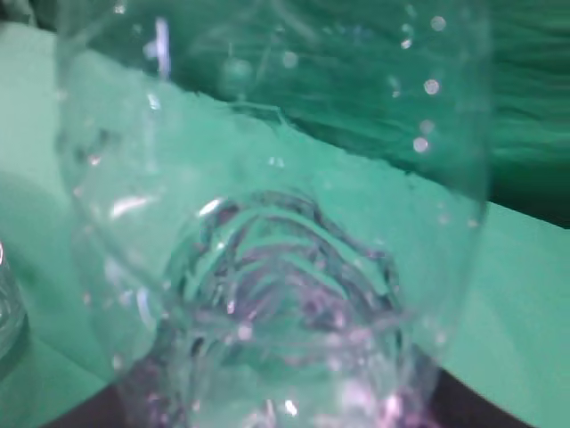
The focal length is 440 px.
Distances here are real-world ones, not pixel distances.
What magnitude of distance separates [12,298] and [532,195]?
51.1 cm

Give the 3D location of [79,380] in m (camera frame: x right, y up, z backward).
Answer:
(-0.156, -0.137, -0.331)

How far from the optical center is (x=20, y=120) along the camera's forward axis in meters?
0.53

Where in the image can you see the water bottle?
(267,223)

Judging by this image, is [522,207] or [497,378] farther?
[522,207]

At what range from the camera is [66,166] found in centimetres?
48.2

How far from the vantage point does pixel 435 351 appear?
0.35 meters

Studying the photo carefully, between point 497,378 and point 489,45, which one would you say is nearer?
point 497,378

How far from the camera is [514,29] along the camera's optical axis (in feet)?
1.31

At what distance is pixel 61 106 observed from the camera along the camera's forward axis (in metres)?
0.56

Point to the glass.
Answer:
[6,308]

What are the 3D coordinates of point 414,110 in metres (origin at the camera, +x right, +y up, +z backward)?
(0.145, 0.100, -0.499)

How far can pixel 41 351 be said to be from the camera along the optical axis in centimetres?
34.6

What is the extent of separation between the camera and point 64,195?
455mm

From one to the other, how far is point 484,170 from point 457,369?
0.772 ft

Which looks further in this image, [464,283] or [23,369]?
[464,283]

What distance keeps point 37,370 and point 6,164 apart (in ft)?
0.82

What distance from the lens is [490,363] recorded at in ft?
1.15

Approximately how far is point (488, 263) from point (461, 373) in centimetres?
12.1
